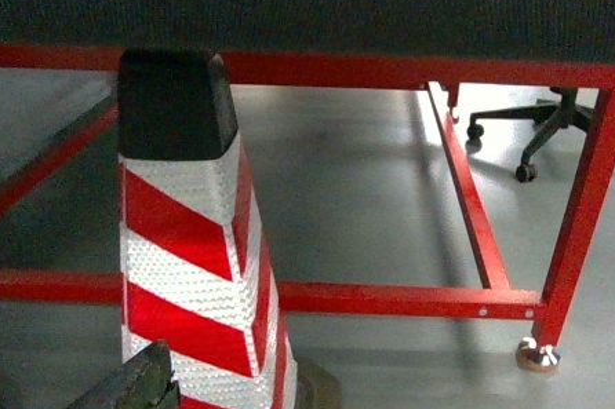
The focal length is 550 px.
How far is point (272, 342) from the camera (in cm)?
70.4
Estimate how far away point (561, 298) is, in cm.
91.6
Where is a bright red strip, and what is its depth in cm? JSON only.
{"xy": [156, 216], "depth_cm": 55.6}
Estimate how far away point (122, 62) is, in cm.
49.9
